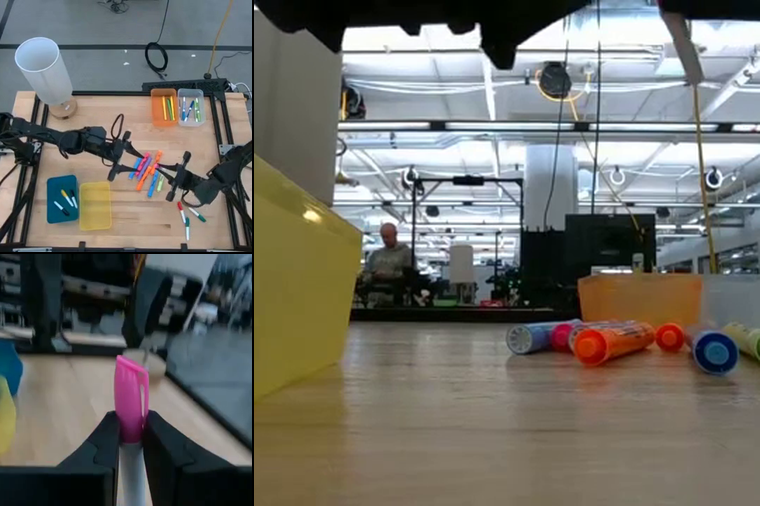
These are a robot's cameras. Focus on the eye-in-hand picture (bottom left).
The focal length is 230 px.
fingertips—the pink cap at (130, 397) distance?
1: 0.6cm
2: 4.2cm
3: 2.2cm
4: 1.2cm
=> 3
